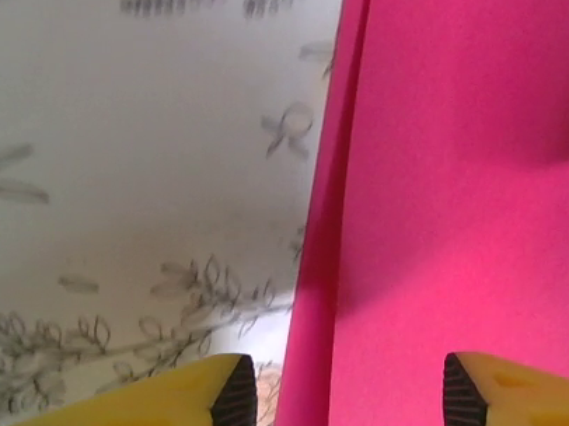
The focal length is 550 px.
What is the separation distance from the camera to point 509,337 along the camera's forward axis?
0.14 m

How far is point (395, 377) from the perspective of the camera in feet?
0.42

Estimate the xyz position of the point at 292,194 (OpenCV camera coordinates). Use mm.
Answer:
(2, -4, 100)

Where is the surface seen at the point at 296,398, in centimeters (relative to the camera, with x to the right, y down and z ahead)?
(0.3, 3.9, 11.8)

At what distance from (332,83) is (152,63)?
0.103 feet

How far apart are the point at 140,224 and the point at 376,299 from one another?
53mm

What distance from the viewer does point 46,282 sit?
0.09m

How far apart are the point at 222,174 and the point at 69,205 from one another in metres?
0.02

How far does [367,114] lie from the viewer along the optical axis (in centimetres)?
10.1

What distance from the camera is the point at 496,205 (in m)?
0.12

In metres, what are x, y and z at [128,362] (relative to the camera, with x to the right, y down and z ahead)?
(-0.026, 0.025, 0.098)

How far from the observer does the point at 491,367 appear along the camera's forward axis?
8.1 cm

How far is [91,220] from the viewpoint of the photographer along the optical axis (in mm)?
87

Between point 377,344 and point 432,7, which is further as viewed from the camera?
point 377,344

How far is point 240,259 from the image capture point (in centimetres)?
10.0

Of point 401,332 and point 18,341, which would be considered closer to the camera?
point 18,341

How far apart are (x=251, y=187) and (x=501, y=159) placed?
6.0 centimetres

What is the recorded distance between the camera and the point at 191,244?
95 millimetres

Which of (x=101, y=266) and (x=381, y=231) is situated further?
(x=381, y=231)

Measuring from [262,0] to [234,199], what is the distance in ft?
0.11

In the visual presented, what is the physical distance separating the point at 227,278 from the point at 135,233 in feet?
0.06
